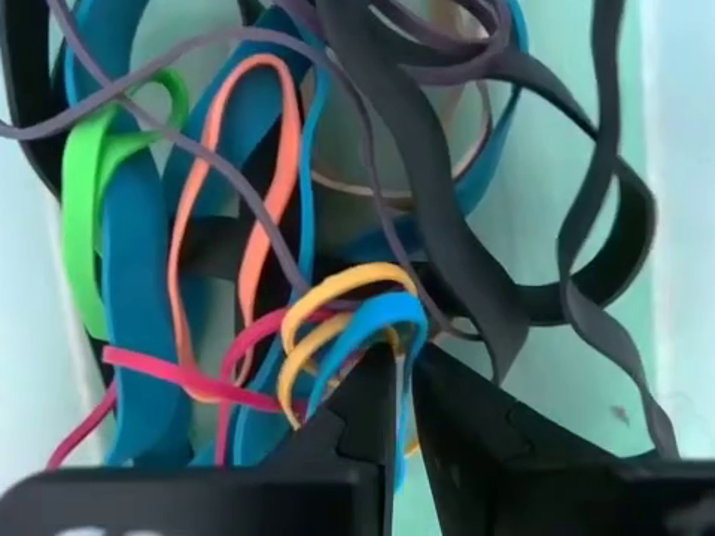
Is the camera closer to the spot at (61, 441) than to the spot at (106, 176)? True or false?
false
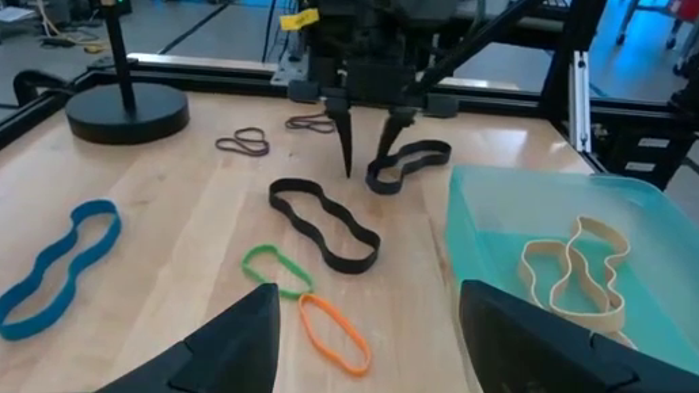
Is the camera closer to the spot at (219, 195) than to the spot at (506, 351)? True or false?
false
